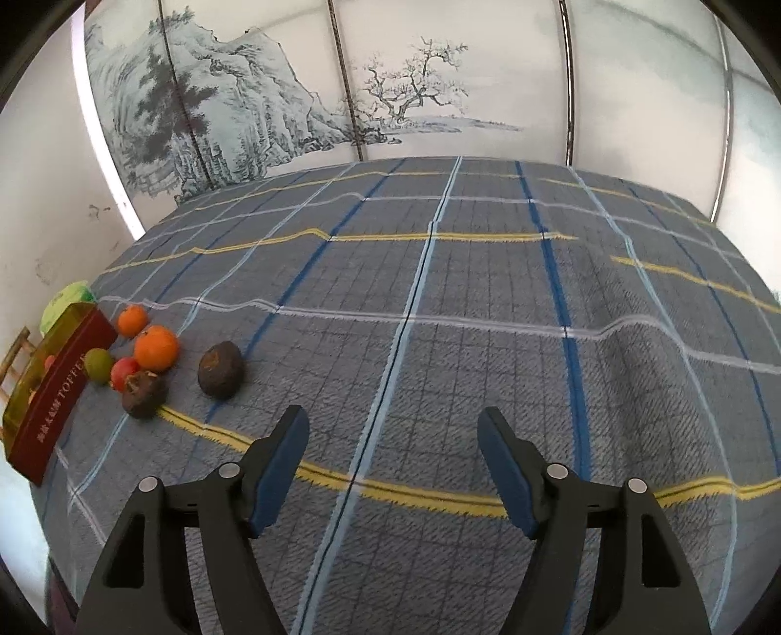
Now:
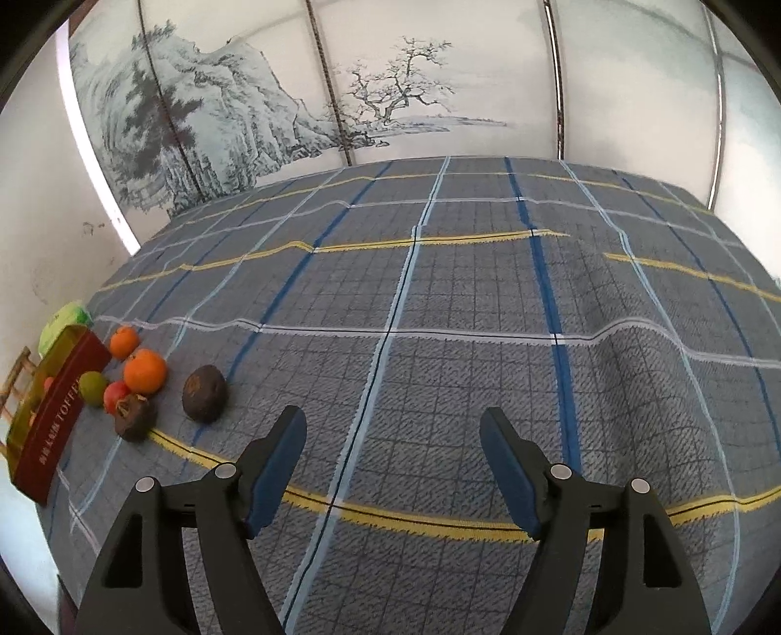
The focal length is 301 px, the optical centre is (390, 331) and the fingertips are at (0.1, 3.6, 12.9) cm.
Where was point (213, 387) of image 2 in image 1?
[232, 363]
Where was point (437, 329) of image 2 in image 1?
[455, 317]
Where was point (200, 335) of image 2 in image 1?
[214, 315]
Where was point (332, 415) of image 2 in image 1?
[352, 395]
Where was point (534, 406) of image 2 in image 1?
[546, 391]
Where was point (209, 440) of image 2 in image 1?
[225, 417]
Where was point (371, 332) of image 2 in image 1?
[390, 318]
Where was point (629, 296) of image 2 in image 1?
[633, 296]
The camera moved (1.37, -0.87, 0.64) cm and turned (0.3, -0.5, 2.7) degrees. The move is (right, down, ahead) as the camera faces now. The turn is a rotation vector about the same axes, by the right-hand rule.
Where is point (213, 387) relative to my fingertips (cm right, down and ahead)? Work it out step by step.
Match in image 1: (232, 363)
Lens distortion: too large to triangulate
Depth by eye ≈ 15.6 cm
Right of the camera ≈ -10.6 cm
Down from the camera ≈ 3.4 cm
From the fingertips = (right, down, depth) − fingertips = (-10.6, 3.4, 15.6) − (0.1, 3.6, 12.9) = (-10.7, -0.2, 2.7) cm
Is that point where the fingertips would close? no
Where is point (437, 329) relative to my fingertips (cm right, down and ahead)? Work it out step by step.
Match in image 1: (455, 317)
Lens distortion: small
With the camera's turn undone = (455, 317) rotated by (-0.3, 0.5, -2.7) degrees = (457, 315)
Disparity in x = 457 − 437 = 20 px
Pixels from centre = 457 − 390 = 67 px
Depth = (focal length × move right − pixels from centre × move ahead) ÷ disparity = (301 × 1.37 − 67 × 0.64) ÷ 20 = (412.37 − 42.88) ÷ 20 = 369.49 ÷ 20 = 18.5 cm
Right of the camera = (x − centre x) × depth ÷ focal length = (437 − 390) × 18.5 ÷ 301 = 2.9 cm
Down from the camera = (y − centre y) × depth ÷ focal length = (329 − 331) × 18.5 ÷ 301 = -0.1 cm
From the fingertips = (right, down, depth) − fingertips = (2.9, -0.1, 18.5) − (0.1, 3.6, 12.9) = (2.8, -3.7, 5.6) cm
Is that point where the fingertips would close? no
